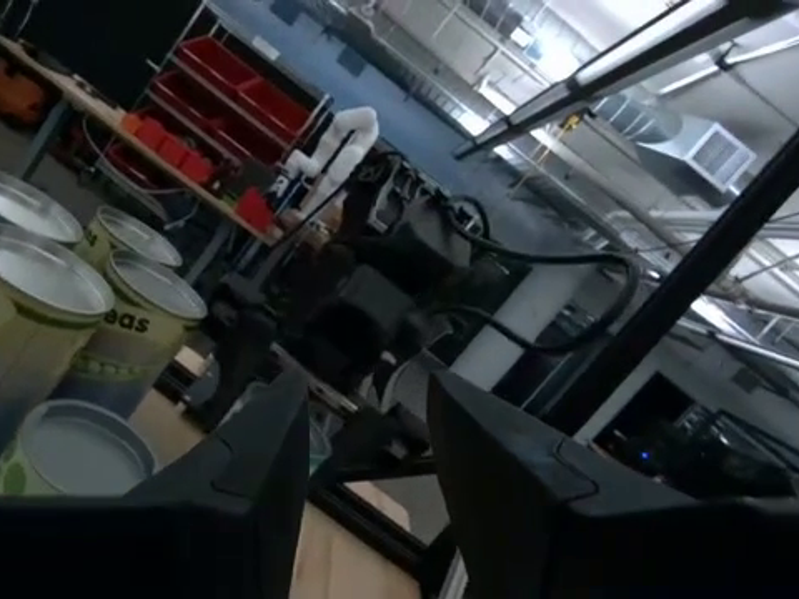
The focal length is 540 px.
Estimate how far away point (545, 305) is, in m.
4.68
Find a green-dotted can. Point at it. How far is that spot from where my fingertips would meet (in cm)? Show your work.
Where the fingertips would meet: at (376, 399), depth ≈ 11.0 cm
Green-dotted can: at (77, 455), depth ≈ 22.6 cm
Ahead = object depth − fingertip depth = 22.6 − 11.0 = 11.6 cm
Right of the fingertips ≈ -11.5 cm
Down from the fingertips ≈ 4.4 cm
Total distance = √(ahead² + right² + down²) = √(11.6² + (-11.5)² + 4.4²) = 16.9 cm
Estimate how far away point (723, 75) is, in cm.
294.3
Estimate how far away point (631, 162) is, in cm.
386.1
